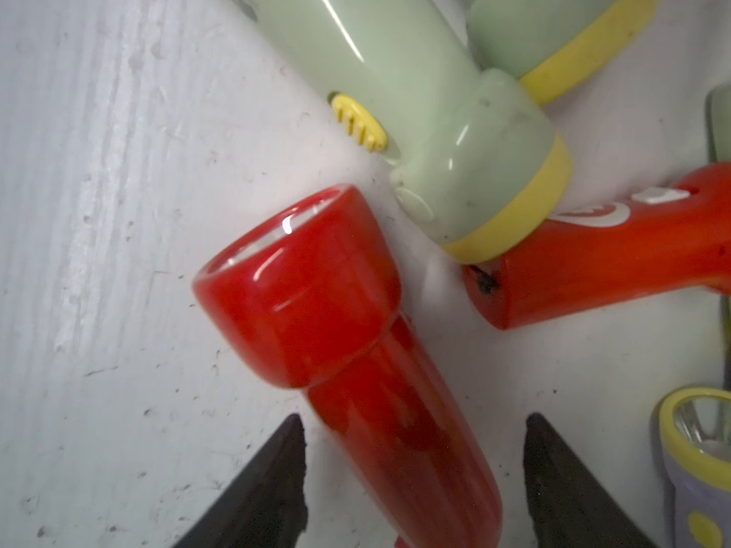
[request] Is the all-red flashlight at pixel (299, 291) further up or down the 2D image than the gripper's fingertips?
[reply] Up
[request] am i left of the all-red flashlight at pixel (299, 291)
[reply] No
